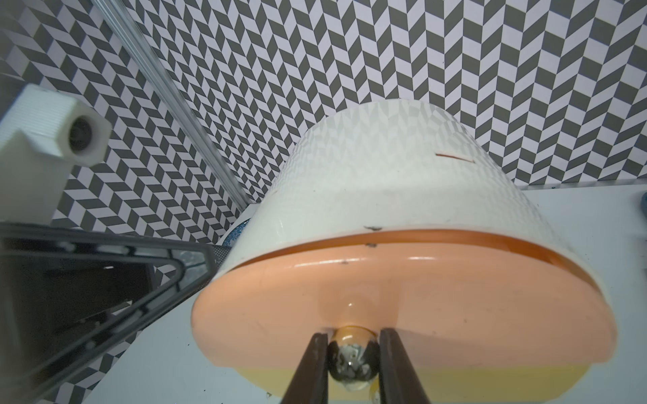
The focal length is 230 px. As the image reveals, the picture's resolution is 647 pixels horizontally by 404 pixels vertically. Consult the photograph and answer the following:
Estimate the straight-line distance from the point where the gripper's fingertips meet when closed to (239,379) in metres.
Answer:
0.295

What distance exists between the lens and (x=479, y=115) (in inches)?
14.53

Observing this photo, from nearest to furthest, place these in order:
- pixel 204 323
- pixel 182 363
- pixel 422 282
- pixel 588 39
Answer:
pixel 422 282 → pixel 204 323 → pixel 588 39 → pixel 182 363

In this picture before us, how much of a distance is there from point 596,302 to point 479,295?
39mm

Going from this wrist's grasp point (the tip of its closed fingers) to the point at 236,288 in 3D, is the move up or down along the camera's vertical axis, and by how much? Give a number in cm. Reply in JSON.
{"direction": "up", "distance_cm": 2.5}

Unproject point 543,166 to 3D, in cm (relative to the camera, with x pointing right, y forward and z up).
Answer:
(36.2, 39.1, 6.9)

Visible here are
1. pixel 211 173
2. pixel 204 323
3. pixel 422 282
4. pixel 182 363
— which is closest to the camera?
pixel 422 282

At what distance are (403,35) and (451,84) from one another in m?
0.101

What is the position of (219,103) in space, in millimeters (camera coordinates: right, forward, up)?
(-263, 516, 226)

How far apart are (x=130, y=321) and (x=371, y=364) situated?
104 mm

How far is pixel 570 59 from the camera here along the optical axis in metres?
0.297

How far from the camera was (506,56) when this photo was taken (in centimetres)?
31.5

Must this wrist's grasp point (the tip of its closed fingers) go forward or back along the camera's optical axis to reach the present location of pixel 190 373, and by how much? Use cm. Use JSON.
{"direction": "forward", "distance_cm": 24.2}

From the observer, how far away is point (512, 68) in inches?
12.63

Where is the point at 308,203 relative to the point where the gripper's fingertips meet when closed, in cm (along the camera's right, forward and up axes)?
(-1.6, 0.3, 5.3)

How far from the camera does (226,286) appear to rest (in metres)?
0.082

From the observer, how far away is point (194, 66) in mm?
475

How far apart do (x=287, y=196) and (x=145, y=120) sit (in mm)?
571

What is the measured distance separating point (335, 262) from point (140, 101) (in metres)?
0.629

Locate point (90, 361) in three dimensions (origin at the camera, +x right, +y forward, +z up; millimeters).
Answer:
(-99, 91, -57)

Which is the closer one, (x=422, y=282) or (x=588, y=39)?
(x=422, y=282)

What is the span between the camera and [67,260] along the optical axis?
3.77 inches

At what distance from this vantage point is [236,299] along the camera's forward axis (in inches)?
3.17

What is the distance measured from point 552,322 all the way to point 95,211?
0.633m

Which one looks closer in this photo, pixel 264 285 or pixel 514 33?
pixel 264 285

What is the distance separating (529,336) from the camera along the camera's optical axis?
79 millimetres

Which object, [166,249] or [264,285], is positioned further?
[166,249]
